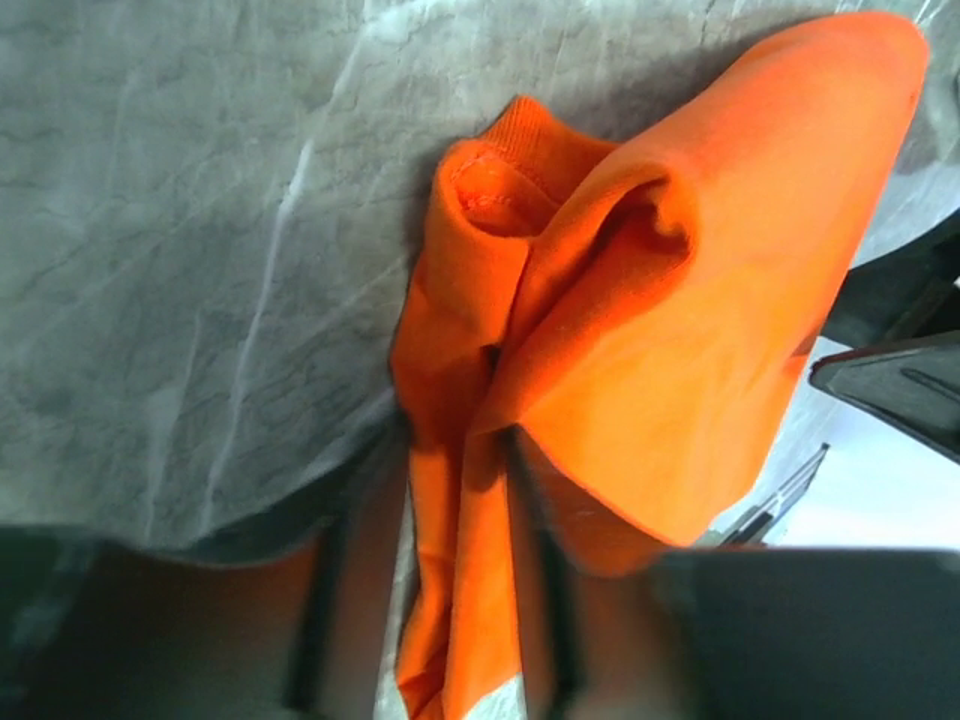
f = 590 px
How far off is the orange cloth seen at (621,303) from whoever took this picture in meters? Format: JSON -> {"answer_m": 0.129}
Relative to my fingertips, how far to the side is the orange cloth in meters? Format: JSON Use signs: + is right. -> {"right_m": 0.037}
